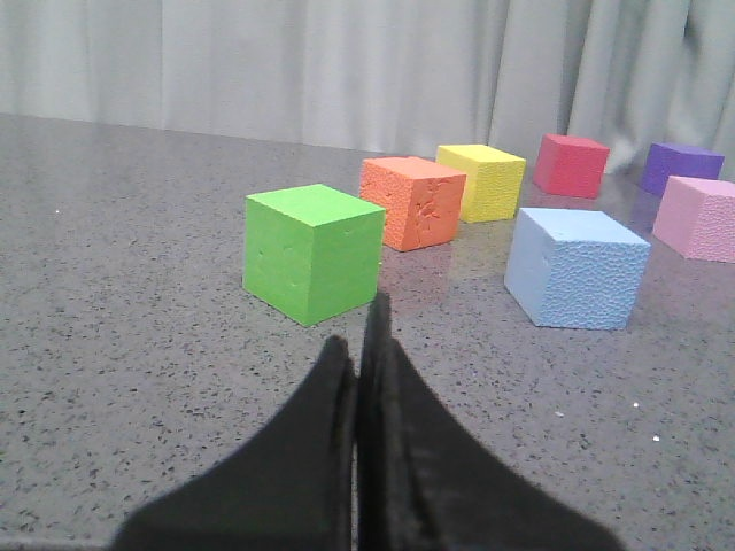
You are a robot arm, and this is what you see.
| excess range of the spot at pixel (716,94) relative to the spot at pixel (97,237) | 0.38 meters |
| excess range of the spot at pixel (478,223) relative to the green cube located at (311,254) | 0.23 meters |
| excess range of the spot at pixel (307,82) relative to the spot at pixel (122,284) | 0.40 meters |
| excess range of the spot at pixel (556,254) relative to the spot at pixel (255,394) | 0.07 meters |
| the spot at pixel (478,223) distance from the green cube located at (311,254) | 0.27 meters |
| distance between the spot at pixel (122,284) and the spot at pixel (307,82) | 0.48 meters |
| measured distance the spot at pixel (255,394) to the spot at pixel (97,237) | 0.21 meters |
